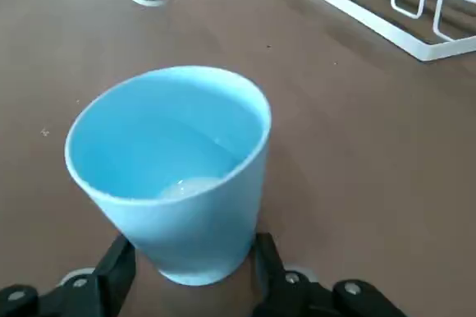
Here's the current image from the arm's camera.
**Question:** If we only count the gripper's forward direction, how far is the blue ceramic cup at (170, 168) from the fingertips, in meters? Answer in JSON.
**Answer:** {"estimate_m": 0.020}

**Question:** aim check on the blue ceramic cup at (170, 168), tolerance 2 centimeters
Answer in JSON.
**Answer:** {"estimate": false}

